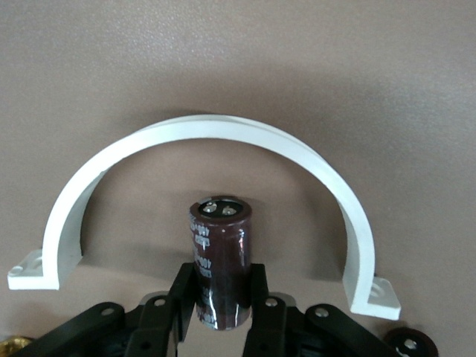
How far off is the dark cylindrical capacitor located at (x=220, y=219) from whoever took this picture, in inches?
Depth: 5.1 in.
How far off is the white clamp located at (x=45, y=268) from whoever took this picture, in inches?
Depth: 5.4 in.
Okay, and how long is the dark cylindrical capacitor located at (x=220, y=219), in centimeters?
It comes to about 6.6 cm.
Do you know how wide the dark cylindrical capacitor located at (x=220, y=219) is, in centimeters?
It's about 2.6 cm across.
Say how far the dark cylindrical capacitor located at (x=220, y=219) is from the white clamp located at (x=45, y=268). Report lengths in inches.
About 3.5 in apart.
